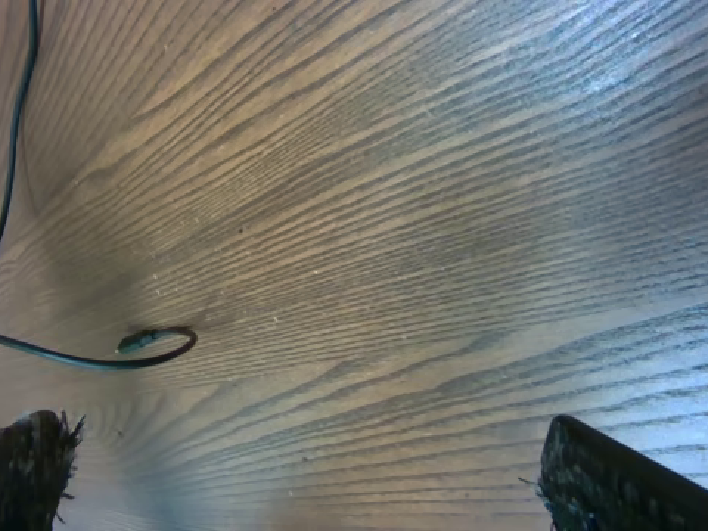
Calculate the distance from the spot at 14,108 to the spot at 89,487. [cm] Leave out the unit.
40.1

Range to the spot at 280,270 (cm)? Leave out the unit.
23.8

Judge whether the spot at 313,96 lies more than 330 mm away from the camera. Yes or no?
No

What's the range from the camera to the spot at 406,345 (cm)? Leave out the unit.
21.5

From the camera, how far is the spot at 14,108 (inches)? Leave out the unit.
12.5

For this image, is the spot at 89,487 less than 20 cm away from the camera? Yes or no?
No

